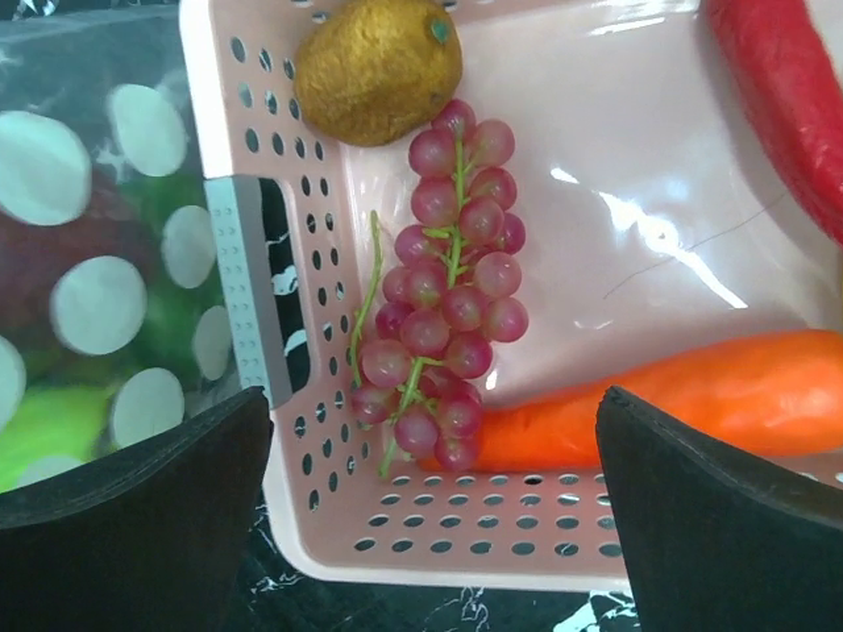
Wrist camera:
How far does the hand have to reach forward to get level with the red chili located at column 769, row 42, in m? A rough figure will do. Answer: 0.10 metres in the pointing direction.
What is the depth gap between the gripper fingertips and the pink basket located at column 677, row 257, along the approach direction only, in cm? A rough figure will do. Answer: The pink basket located at column 677, row 257: 9 centimetres.
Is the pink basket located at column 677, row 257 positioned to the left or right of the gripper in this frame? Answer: My answer: right.
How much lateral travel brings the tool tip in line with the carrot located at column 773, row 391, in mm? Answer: 115 millimetres right to line up with the carrot located at column 773, row 391.
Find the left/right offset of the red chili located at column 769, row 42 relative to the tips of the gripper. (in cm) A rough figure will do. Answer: My estimate is 11 centimetres right.
